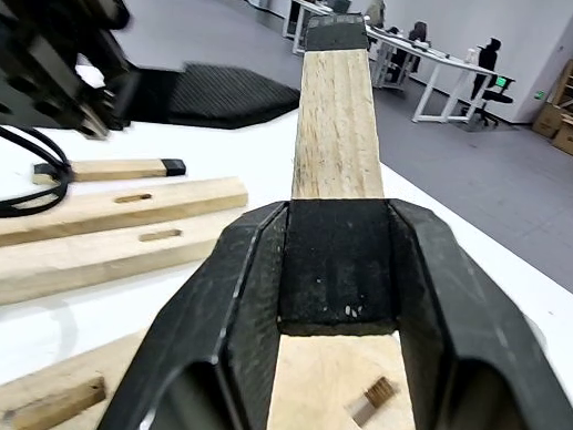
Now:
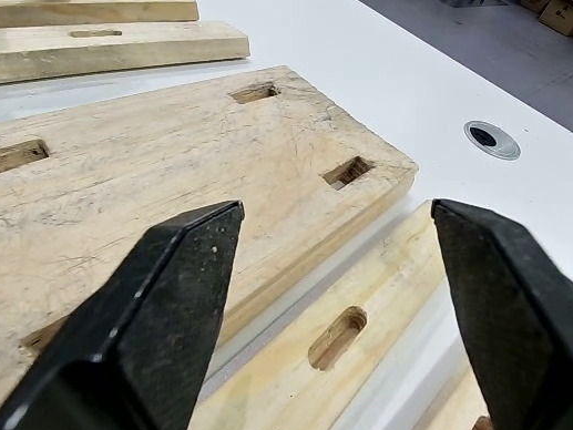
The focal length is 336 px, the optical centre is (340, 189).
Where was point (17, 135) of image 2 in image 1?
[82, 372]
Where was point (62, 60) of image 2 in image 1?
[129, 265]
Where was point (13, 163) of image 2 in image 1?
[75, 401]
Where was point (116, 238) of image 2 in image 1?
out of view
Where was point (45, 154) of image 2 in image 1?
[104, 394]
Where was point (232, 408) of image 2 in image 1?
out of view
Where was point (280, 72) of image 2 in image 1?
hidden
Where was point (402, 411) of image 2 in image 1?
out of view
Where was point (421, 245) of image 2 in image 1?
out of view
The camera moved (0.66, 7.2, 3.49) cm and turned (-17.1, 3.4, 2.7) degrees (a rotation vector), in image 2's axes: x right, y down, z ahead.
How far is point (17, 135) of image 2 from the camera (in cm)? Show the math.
Same point in image 1: (82, 372)
Lens distortion: small
With the camera's turn undone = (82, 372) rotated by (17.1, -3.4, -2.7) degrees = (87, 273)
Parallax in y = 273 - 135 = 138 px
Pixels from centre = 273 - 189 = 84 px
Depth = (focal length * move down - pixels from centre * move ahead) / parallax = (336 * 7.2 - 84 * 3.49) / 138 = (2419.2 - 293.16) / 138 = 2126.04 / 138 = 15.4 cm
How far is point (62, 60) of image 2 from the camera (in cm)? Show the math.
Same point in image 1: (129, 265)
Lens distortion: small
With the camera's turn undone = (129, 265) rotated by (17.1, -3.4, -2.7) degrees = (108, 175)
Parallax in y = 175 - 60 = 115 px
Pixels from centre = 175 - 189 = -14 px
Depth = (focal length * move down - pixels from centre * move ahead) / parallax = (336 * 7.2 - (-14) * 3.49) / 115 = (2419.2 - (-48.86)) / 115 = 2468.06 / 115 = 21.5 cm
